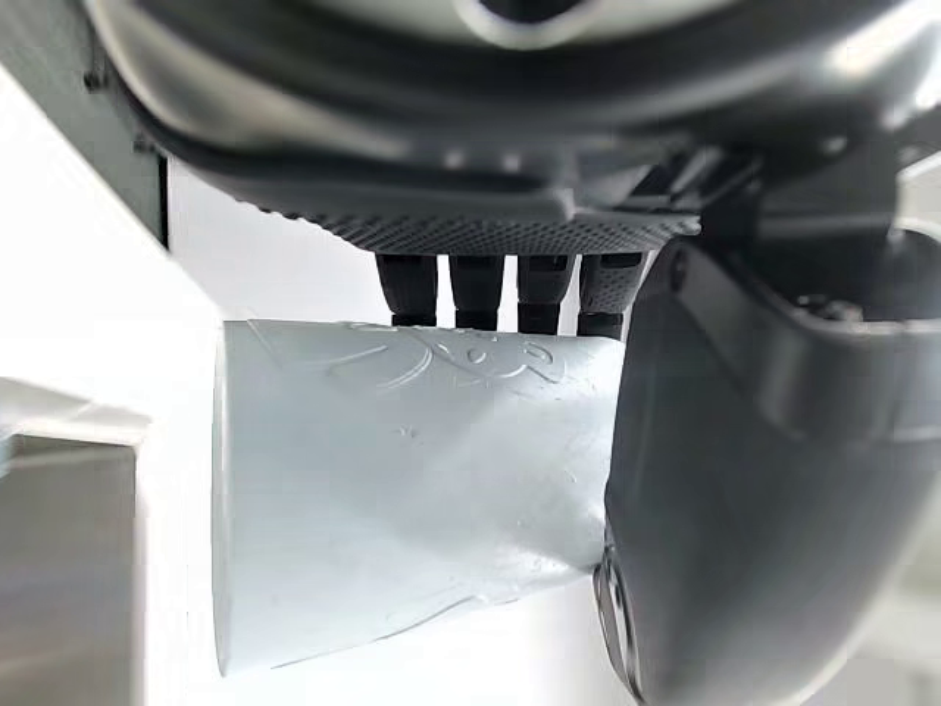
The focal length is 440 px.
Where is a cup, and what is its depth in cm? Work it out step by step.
Pixel: (397, 486)
Opposite edges: (408, 629), (421, 328)
Size in the image = √((421 - 408)² + (629 - 328)²) = 301 px
Physical size ≈ 6.1 cm
Depth = focal length · physical size / size in the image = 440 · 6.1 / 301 = 8.9 cm
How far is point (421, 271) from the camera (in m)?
0.116
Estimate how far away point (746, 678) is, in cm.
6.5
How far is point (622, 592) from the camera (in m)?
0.074
